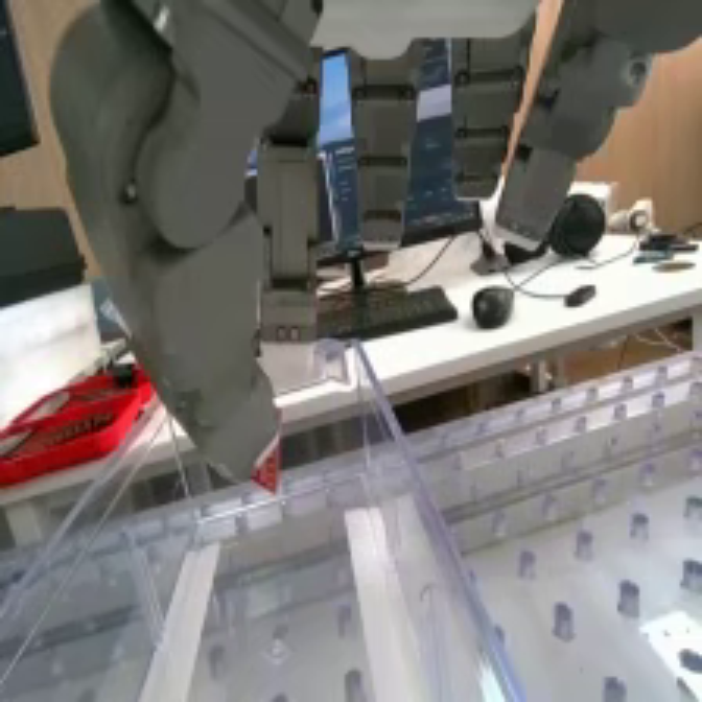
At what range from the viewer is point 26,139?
34.01 inches

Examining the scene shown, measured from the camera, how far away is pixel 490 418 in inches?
10.88

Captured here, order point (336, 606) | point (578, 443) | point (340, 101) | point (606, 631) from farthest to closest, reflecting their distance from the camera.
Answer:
1. point (340, 101)
2. point (578, 443)
3. point (336, 606)
4. point (606, 631)

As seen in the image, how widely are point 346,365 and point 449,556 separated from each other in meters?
0.139

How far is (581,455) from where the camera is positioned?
224 millimetres

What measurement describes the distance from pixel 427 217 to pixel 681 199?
9.288 feet

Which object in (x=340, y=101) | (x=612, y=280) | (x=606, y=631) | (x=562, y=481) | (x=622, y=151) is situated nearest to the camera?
(x=606, y=631)

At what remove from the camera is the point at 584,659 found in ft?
0.444

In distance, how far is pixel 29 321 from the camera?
34.78 inches

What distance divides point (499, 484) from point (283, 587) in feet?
0.372

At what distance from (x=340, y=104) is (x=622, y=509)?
0.838 m

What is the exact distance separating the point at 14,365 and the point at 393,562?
0.931 metres

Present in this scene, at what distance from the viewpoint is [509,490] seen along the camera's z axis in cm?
21.3

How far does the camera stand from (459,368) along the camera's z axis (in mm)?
575

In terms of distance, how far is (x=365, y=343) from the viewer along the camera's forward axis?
706 mm

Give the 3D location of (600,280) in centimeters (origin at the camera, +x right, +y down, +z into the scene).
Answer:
(42.2, -9.0, 73.7)

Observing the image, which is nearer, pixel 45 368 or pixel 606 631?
pixel 606 631

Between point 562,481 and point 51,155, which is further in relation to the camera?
point 51,155

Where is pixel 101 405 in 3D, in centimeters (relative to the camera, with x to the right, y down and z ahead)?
(-37.1, 6.2, 62.3)

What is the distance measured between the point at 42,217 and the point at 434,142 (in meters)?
0.874

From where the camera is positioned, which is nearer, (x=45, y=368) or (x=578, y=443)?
(x=578, y=443)

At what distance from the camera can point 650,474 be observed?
20.2 cm

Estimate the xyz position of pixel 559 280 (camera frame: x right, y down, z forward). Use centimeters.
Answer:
(37.6, -9.6, 78.9)
